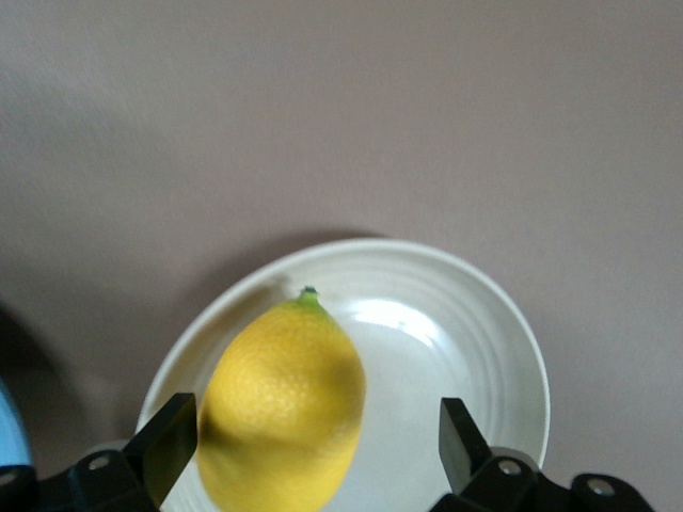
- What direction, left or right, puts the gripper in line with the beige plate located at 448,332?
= right
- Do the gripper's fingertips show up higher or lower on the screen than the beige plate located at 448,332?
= lower
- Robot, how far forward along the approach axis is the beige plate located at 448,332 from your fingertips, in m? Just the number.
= 0.040
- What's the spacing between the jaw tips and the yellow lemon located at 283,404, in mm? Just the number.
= 34
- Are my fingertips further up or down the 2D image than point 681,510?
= up
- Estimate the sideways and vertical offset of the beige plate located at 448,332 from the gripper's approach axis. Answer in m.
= 0.061 to the right, 0.024 up
